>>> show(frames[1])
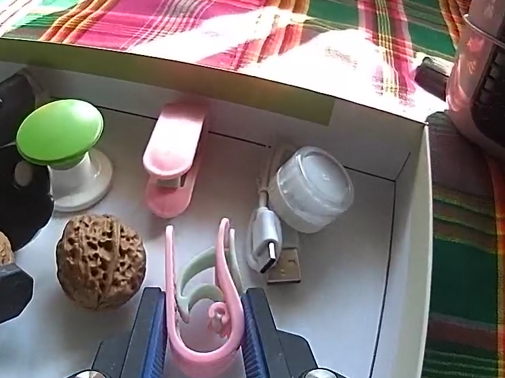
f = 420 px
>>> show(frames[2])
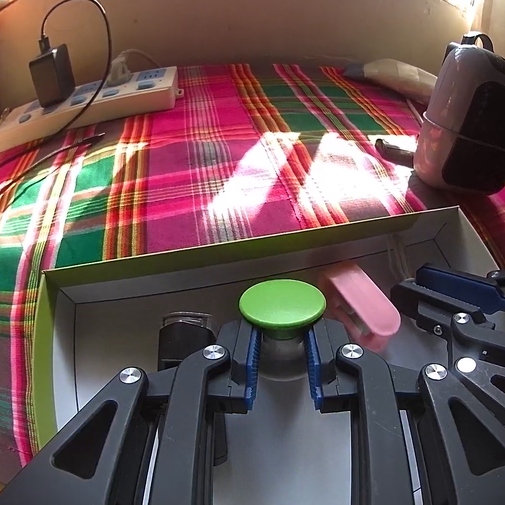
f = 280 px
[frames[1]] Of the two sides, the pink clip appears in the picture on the left.
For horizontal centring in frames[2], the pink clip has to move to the left.
